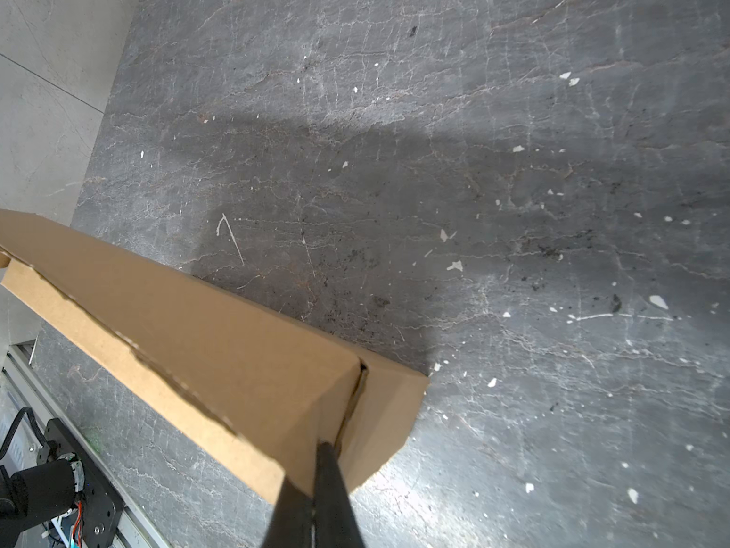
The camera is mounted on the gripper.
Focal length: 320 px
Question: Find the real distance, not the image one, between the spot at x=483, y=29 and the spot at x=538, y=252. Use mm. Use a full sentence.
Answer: The distance of the spot at x=483, y=29 from the spot at x=538, y=252 is about 175 mm.

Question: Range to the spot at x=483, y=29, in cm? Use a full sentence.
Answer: The spot at x=483, y=29 appears at a camera distance of 27.3 cm.

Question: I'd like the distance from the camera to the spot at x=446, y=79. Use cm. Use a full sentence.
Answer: In camera coordinates, the spot at x=446, y=79 has a depth of 27.8 cm.

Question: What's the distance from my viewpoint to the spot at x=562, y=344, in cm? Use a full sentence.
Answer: The z-distance from the camera to the spot at x=562, y=344 is 22.8 cm.

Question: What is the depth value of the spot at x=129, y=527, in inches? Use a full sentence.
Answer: The camera is separated from the spot at x=129, y=527 by 13.1 in.

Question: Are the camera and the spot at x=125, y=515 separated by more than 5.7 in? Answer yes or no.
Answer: yes

